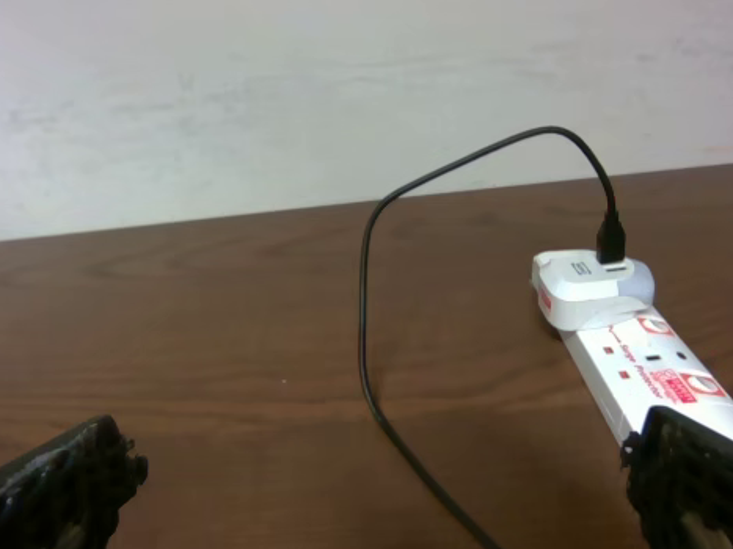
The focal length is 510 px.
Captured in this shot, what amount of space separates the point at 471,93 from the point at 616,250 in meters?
0.30

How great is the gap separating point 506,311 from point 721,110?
406 mm

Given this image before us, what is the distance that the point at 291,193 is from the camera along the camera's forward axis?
617 mm

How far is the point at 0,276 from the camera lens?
58.1 centimetres

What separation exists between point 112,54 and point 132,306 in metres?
0.27

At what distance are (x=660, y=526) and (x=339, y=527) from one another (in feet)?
0.68

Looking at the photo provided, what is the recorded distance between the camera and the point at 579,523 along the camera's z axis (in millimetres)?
242

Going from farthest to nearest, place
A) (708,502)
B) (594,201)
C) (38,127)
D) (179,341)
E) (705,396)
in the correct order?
1. (38,127)
2. (594,201)
3. (179,341)
4. (705,396)
5. (708,502)

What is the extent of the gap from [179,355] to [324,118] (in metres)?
0.31

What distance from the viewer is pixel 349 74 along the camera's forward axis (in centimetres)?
54.8

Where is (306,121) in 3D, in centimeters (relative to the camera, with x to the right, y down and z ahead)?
(-6.7, -17.2, 57.3)

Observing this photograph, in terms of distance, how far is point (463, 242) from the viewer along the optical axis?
49.0cm

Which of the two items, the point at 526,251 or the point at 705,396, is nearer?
the point at 705,396

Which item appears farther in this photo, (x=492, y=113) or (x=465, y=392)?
(x=492, y=113)

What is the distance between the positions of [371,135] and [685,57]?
34.8 cm

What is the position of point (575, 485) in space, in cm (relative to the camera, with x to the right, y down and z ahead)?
(10.7, 10.8, 25.8)

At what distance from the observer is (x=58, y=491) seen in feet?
0.25

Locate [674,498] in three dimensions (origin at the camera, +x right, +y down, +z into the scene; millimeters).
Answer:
(47, 34, 76)

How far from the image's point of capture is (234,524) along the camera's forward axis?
0.27m

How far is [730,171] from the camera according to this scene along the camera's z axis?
0.56 m

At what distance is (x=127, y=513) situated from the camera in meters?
0.28

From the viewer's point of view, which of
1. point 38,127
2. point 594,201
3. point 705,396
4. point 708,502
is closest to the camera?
point 708,502

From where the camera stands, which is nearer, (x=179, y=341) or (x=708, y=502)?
(x=708, y=502)
